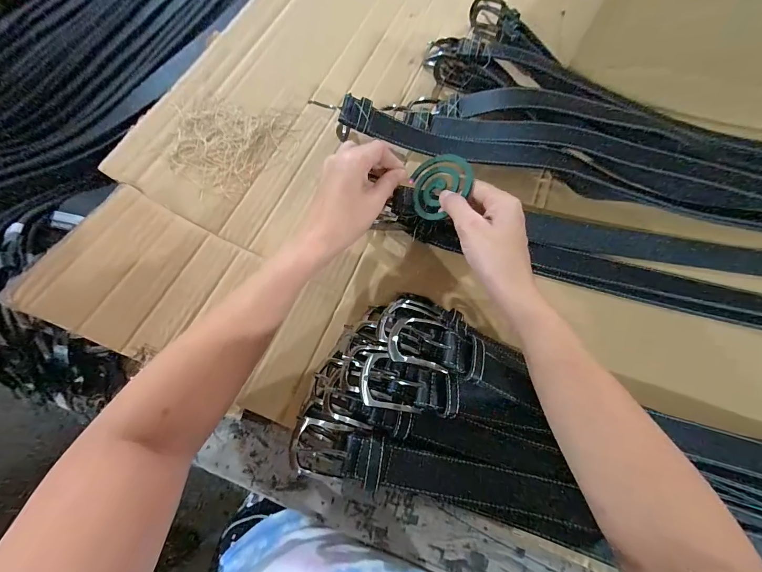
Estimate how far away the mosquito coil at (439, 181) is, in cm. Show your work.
Opposite edges: (442, 154), (442, 220)
Actual span ≈ 6.7 cm
Span in pixels = 220 - 154 = 66 px
Focal length ≈ 330 px
Distance = focal length * actual span / span in pixels = 330 * 6.7 / 66 = 33.5 cm
